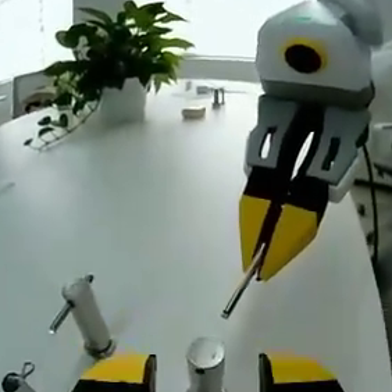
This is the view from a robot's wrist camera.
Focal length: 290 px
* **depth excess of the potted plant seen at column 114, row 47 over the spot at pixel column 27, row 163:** 5.2 in
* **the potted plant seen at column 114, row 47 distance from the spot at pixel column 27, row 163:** 14.9 in
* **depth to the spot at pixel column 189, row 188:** 17.0 in
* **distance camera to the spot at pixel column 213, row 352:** 5.1 in
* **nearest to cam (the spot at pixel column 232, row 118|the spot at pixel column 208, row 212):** the spot at pixel column 208, row 212
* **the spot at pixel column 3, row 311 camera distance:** 8.6 in
